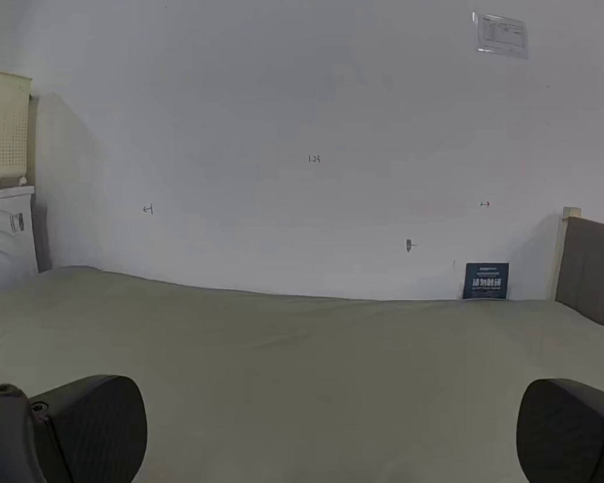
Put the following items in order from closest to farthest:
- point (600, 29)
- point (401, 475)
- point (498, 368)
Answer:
point (401, 475)
point (498, 368)
point (600, 29)

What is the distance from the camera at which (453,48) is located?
0.959m

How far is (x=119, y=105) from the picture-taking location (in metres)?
1.158

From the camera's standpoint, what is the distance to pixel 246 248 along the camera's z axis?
119.8 centimetres

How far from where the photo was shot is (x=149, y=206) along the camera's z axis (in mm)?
1223

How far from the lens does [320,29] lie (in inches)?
39.55

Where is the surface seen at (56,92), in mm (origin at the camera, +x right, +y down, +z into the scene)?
(-1157, -651, 1184)

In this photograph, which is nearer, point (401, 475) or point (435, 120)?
point (401, 475)

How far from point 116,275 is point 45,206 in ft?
1.842

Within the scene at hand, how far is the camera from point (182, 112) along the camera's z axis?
1.131 meters

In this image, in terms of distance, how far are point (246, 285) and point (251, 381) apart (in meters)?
0.598

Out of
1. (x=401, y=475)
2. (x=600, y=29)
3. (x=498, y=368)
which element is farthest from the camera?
(x=600, y=29)

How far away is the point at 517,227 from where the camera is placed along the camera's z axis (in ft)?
3.464

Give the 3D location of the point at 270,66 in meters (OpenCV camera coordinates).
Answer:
(-0.121, -0.603, 1.055)

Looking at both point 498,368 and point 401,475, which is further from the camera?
point 498,368

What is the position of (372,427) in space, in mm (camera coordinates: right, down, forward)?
(113, 322, 511)

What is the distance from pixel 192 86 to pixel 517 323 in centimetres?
135.9

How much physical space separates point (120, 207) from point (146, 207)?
0.130m

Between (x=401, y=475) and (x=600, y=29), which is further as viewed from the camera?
(x=600, y=29)

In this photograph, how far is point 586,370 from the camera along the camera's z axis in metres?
0.535

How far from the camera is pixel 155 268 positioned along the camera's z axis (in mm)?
1269

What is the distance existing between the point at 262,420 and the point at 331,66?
104.6cm

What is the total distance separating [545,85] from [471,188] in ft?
1.700
